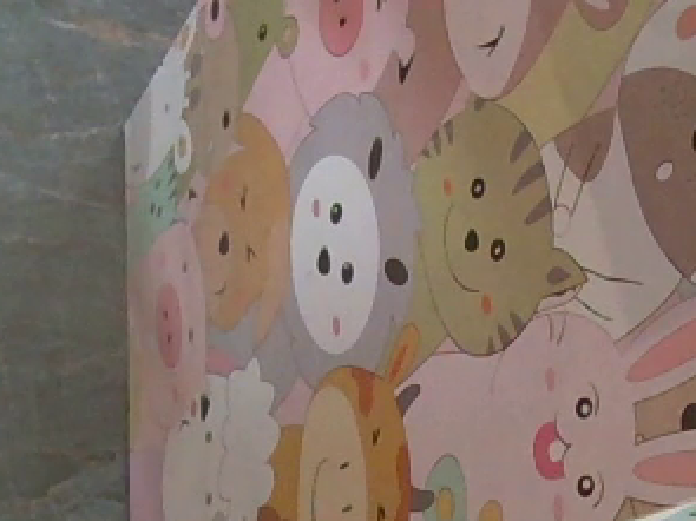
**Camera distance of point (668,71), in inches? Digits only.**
5.7

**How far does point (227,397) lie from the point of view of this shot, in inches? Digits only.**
10.7

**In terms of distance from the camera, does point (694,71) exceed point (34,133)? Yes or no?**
No.

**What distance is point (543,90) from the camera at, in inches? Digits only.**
6.7

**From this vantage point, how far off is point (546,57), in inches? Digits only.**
6.8

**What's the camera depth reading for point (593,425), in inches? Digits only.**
5.8

